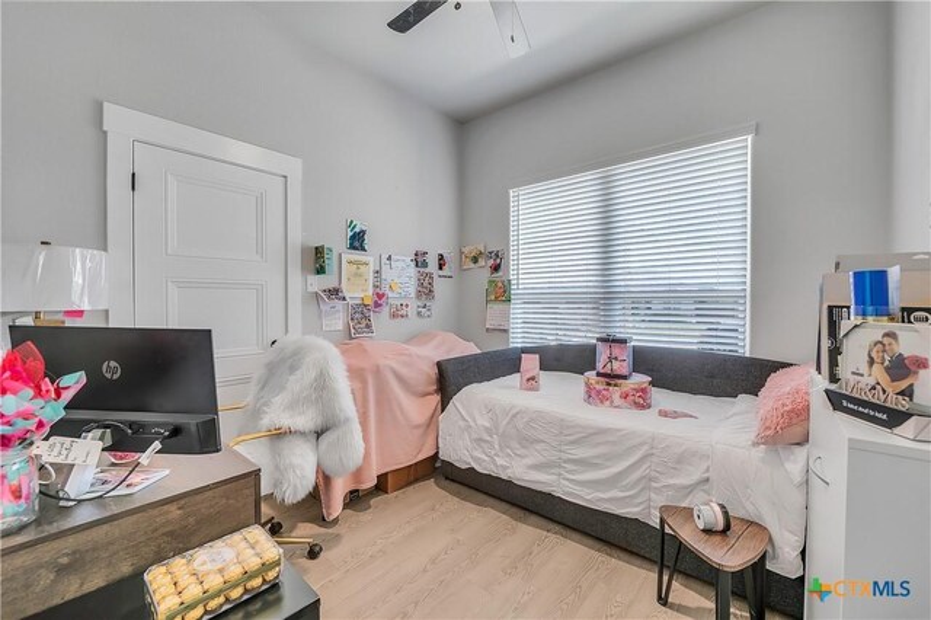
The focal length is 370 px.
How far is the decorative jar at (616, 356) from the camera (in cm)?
207.8
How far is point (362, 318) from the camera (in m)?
2.711
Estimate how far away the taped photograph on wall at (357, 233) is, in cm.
268.2
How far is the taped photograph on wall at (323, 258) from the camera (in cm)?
243.9
